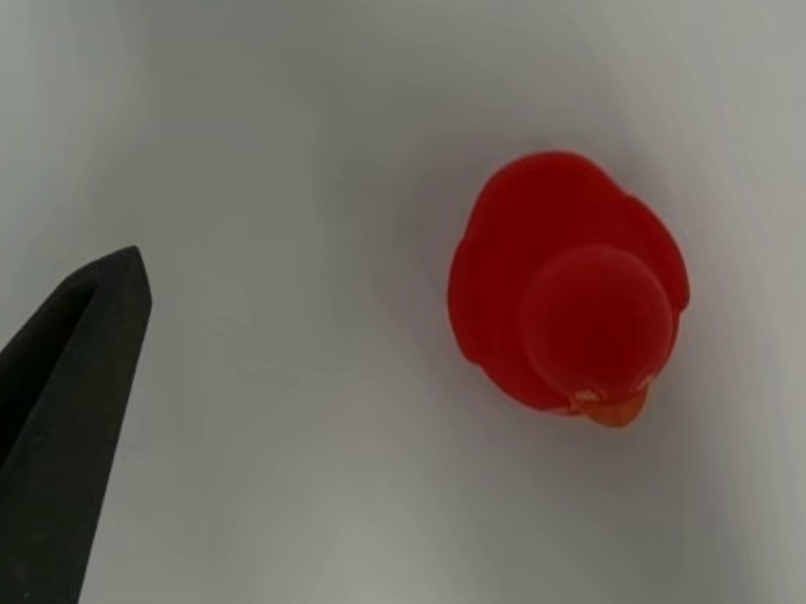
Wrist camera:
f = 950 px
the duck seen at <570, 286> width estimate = 0.05 m.
